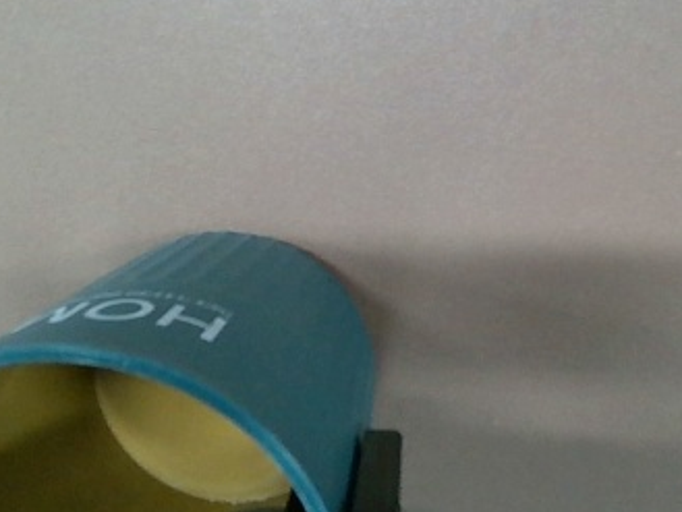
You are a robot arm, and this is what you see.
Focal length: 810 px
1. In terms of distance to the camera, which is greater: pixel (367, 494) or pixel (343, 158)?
Pixel (343, 158).
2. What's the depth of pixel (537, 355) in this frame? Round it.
21 centimetres.
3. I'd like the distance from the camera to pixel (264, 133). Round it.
20 centimetres.
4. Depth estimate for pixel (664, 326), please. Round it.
20 centimetres.
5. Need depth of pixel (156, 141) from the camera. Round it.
21 centimetres.
